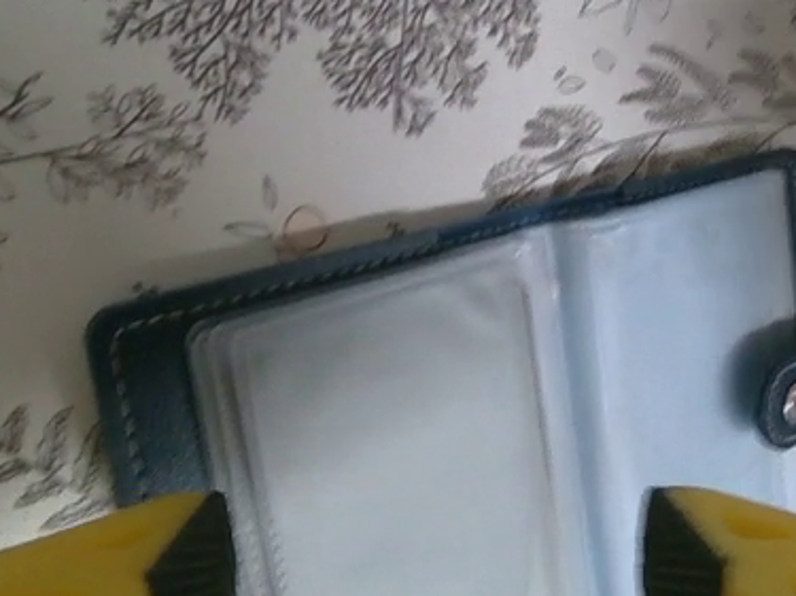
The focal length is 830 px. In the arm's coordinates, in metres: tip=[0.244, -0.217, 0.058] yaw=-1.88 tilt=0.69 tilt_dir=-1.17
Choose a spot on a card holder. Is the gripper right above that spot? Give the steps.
Card holder: pixel (436, 418)
Where the gripper would land: (285, 435)
Gap right in the picture ~ 0.030 m
Gap up in the picture ~ -0.001 m
Picture right, in the arm's axes = (cos(yaw), sin(yaw)) = (cos(-1.88), sin(-1.88)) = (-0.304, -0.953)
Picture up, in the arm's axes = (-sin(yaw), cos(yaw)) = (0.953, -0.304)
Move = gap right * picture right + gap up * picture up = 0.030 * (-0.304, -0.953) + (-0.001) * (0.953, -0.304) = (-0.010, -0.028) m
Goal = tip + move = (0.244, -0.217) + (-0.010, -0.028) = (0.234, -0.245) m
Length of the move = sqrt((-0.010)**2 + (-0.028)**2) = 0.030 m
Lined up (within 0.02 m)? 0.030 >= 0.02, so no
